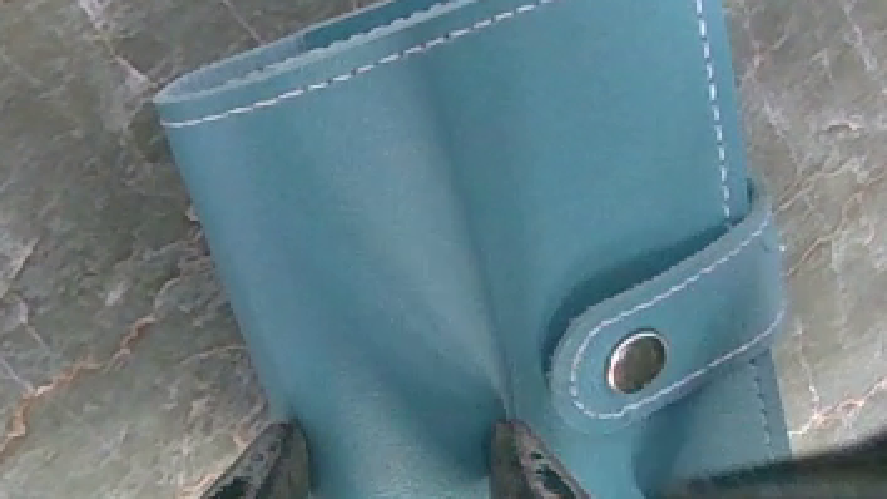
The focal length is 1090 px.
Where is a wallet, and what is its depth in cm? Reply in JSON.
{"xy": [457, 184], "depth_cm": 13.3}
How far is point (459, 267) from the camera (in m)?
0.136
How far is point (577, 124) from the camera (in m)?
0.136
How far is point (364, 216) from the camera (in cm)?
13.0
